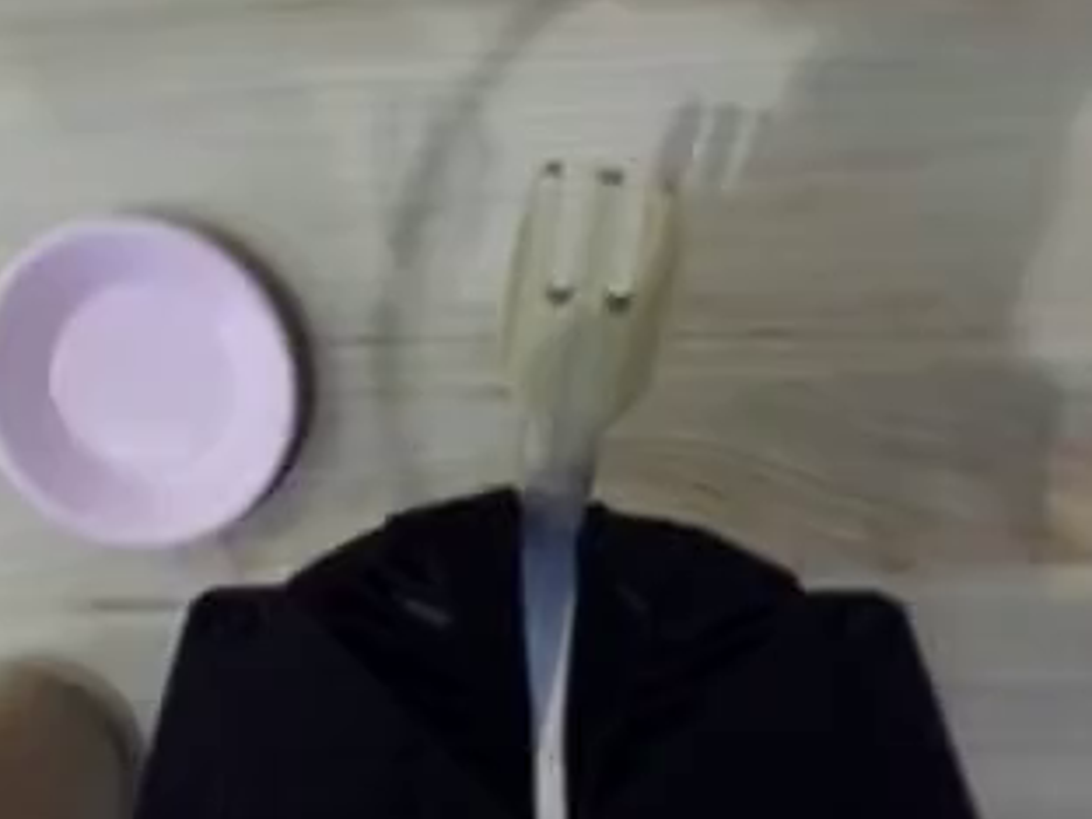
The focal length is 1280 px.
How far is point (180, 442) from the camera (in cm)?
30.7
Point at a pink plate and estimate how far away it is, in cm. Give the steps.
Location: (131, 344)
Opposite edges: (136, 222), (136, 544)
Apparent size = 544 - 222 = 322 px
True size: about 7.7 cm
Depth = focal length * true size / apparent size = 1280 * 7.7 / 322 = 30.6 cm
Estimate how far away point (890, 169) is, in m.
0.281
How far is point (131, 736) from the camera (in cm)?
32.7
